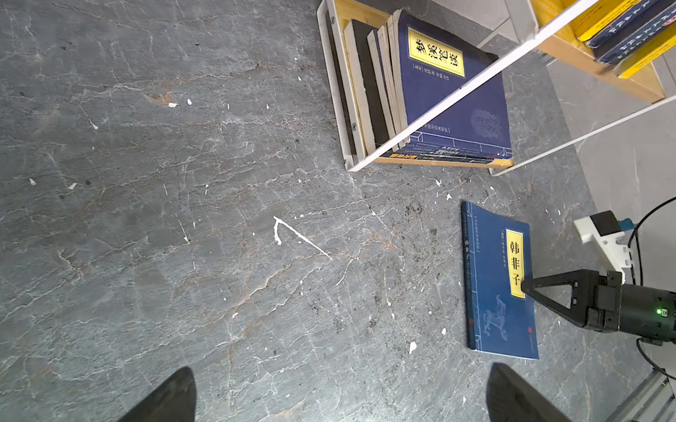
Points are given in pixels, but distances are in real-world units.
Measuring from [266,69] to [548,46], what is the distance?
25.4 centimetres

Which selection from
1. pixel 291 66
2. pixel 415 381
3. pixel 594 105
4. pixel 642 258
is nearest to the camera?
pixel 415 381

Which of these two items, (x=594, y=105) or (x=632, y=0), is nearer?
(x=632, y=0)

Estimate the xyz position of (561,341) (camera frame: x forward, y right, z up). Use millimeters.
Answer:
(468, 351, -191)

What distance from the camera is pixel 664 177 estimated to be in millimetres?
632

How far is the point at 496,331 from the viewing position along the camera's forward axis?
38.9 centimetres

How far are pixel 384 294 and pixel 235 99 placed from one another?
0.787 feet

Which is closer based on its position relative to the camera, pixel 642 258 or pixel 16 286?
pixel 16 286

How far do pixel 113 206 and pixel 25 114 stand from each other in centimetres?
8.2

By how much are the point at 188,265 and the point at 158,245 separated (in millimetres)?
25

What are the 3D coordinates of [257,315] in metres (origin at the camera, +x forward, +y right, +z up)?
(0.250, -0.066, -0.080)

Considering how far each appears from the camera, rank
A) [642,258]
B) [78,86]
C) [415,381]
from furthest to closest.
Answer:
[642,258]
[415,381]
[78,86]

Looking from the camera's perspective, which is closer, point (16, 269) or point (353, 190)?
point (16, 269)

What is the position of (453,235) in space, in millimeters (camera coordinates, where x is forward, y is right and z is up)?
(407, 156, -31)

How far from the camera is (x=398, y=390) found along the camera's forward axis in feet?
0.987

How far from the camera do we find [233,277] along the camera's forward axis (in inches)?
9.76

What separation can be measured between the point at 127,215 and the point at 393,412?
0.926ft

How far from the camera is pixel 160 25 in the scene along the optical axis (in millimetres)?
281

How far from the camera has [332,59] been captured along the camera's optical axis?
37.5 cm

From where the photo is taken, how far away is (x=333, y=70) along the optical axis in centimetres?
37.2

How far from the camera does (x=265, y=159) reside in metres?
0.297

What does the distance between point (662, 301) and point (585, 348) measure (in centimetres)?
19.8

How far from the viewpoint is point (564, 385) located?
0.439 m
